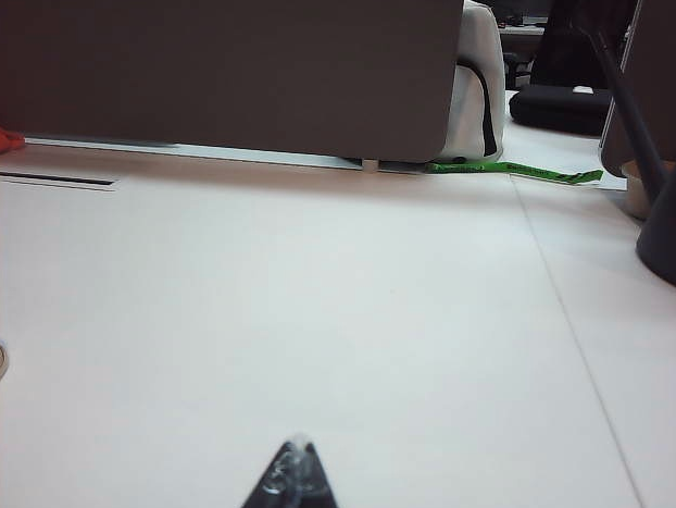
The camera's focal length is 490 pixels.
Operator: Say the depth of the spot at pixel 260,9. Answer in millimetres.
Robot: Looks like 610 millimetres.
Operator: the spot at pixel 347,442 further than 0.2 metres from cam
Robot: yes
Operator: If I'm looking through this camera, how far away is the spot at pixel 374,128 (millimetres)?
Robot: Around 665 millimetres.
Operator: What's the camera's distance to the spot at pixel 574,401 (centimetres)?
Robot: Approximately 32.2 centimetres.
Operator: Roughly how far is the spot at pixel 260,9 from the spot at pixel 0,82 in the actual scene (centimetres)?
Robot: That's roughly 40.8 centimetres.
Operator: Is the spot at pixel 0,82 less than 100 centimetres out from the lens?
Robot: yes
